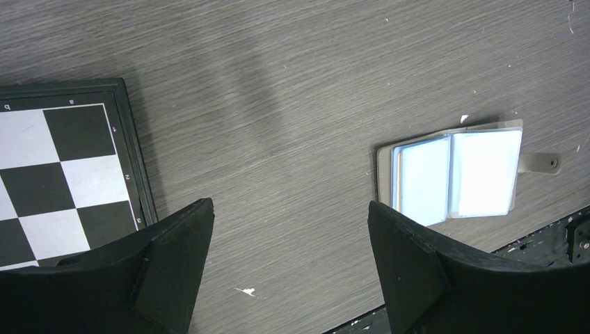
Distance of the point at column 329, row 211 relative to the point at column 537, row 44? Answer in centimeters. Roughly is fine.
Answer: That's roughly 27 centimetres.
How far away from the viewer does the point at column 27, row 33 sit? Answer in centimeters. Roughly is fine.
Answer: Maybe 19 centimetres.
Where along the depth axis is the point at column 468, row 204, counting from the camera? Answer in centimeters. Roughly is fine.
Answer: Somewhere near 32 centimetres.
How far away does the point at column 474, row 104 sit from the point where this was shot? Answer in centimeters. Roughly is fine.
Answer: Estimated at 30 centimetres.
From where this photo was taken, how far away is the point at column 329, row 211? Answer in centimeters. Roughly is fine.
Answer: 30 centimetres, roughly.
Tell me if the point at column 424, row 268 is nearer to the camera than 20 centimetres. True or false?
Answer: true
I'm trying to figure out if the point at column 194, row 268 or the point at column 537, row 44 is closer to the camera. Which?
Answer: The point at column 194, row 268.
What's the length of the vector from the point at column 424, row 268 to the point at column 27, row 33? Answer in centimeters. Roughly is fine.
Answer: roughly 26 centimetres
